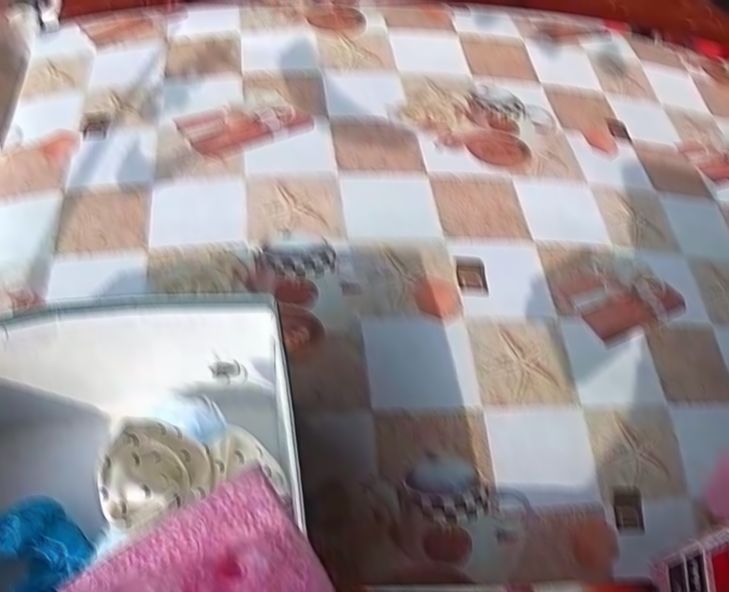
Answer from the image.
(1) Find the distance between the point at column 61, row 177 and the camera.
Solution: 45.5 cm.
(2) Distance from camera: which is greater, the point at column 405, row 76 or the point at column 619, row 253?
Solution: The point at column 405, row 76.
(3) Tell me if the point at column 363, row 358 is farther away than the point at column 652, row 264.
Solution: No.
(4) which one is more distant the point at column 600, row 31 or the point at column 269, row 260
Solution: The point at column 600, row 31.
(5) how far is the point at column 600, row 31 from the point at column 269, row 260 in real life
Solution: 48.2 cm.
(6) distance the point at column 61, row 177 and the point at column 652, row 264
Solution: 44.2 cm.
